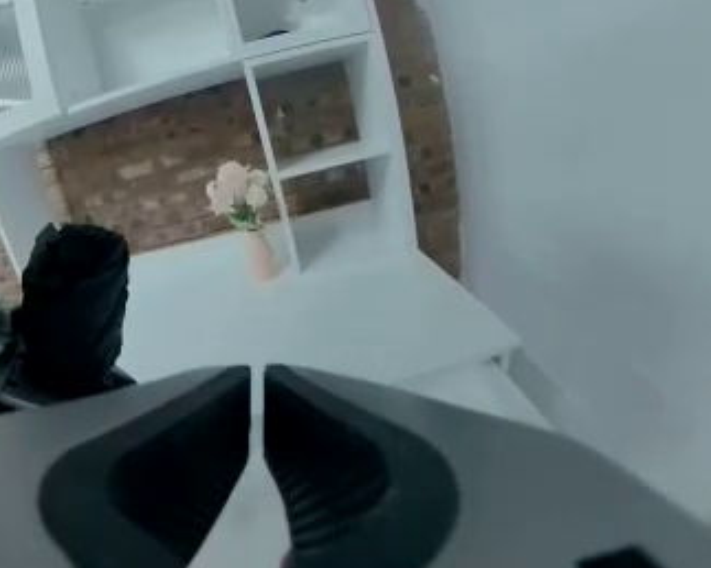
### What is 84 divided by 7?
It's 12.

### How far is the spot at pixel 221,62 from me, looking through this camera (inches)? A rough figure will do.
20 inches.

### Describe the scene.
A white desk with open shelves above it stands beside a plain pale wall, with a brick-patterned surface visible behind the shelves. Pale flowers in a vase sit on the desk, and a wrinkled black object is at the left. Dark gripper jaws fill the bottom of the view.

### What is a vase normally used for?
It is used to hold and display flowers.

### Which is at less depth: the spot at pixel 179,342 or the point at pixel 78,296?
The point at pixel 78,296.

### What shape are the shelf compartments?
They are rectangular.

### Depth to the spot at pixel 507,89, please. Use inches. A rough figure will do.
29 inches.

